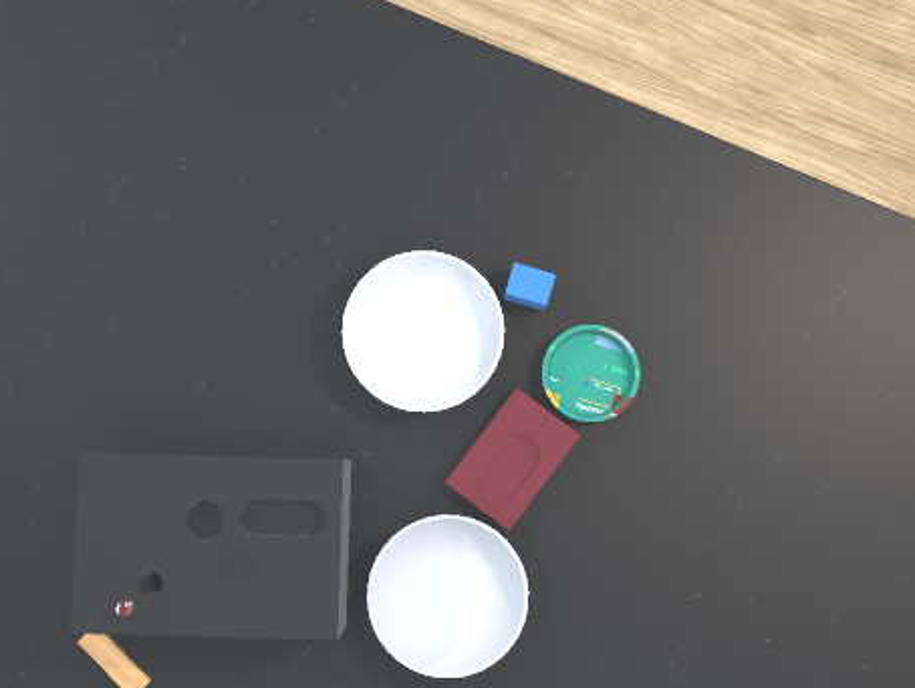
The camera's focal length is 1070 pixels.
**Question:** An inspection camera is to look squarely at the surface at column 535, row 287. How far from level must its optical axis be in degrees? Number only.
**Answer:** 89

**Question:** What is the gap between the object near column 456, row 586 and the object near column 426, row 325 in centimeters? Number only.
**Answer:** 8.4

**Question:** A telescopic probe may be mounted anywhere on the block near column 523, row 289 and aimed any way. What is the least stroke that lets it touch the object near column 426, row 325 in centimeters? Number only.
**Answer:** 0.8

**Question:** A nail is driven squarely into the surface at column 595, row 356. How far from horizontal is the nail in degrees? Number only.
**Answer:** 90

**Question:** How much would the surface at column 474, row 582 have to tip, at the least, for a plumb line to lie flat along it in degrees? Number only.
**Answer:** 90

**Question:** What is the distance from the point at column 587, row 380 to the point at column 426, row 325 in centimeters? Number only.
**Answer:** 14.3

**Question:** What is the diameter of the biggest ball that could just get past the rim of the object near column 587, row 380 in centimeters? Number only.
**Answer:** 7.3

